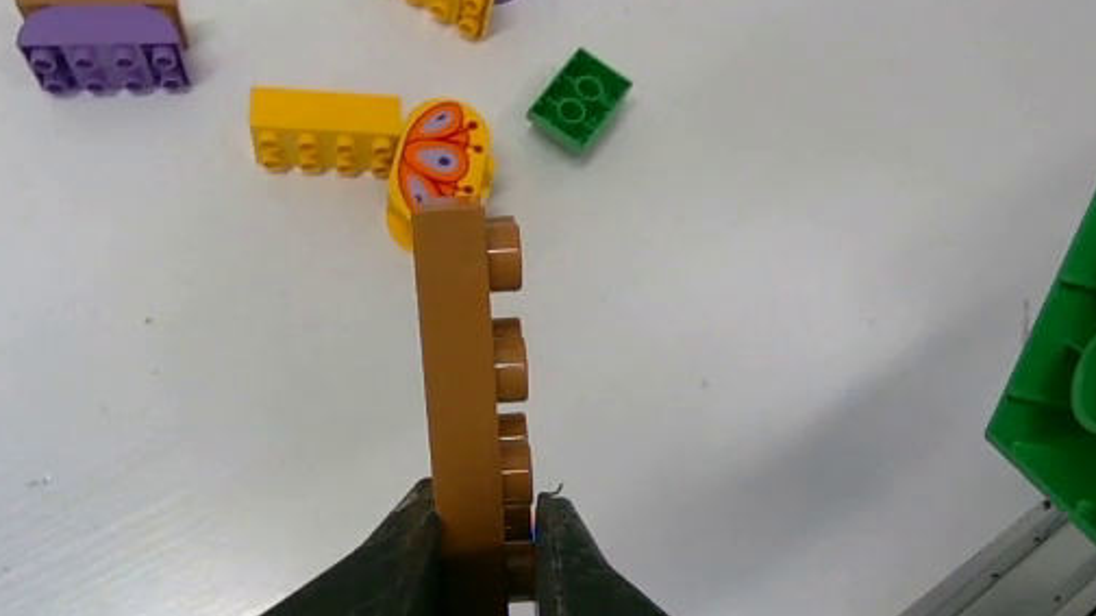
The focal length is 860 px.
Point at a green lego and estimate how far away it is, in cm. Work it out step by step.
Location: (583, 96)
Edge pixels: (550, 80), (608, 123)
Apparent span = sqrt((608 - 550)**2 + (123 - 80)**2) = 72 px
Physical span ~ 3.4 cm
Depth = focal length * physical span / apparent span = 860 * 3.4 / 72 = 40.6 cm
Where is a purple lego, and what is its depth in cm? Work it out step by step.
Location: (101, 48)
Edge pixels: (20, 50), (183, 50)
Apparent span = 183 - 20 = 163 px
Physical span ~ 6.4 cm
Depth = focal length * physical span / apparent span = 860 * 6.4 / 163 = 33.8 cm
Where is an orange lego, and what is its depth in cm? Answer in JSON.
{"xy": [468, 255], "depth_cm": 11.2}
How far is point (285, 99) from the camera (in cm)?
36.1
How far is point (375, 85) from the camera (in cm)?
40.6
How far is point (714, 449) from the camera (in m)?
0.391
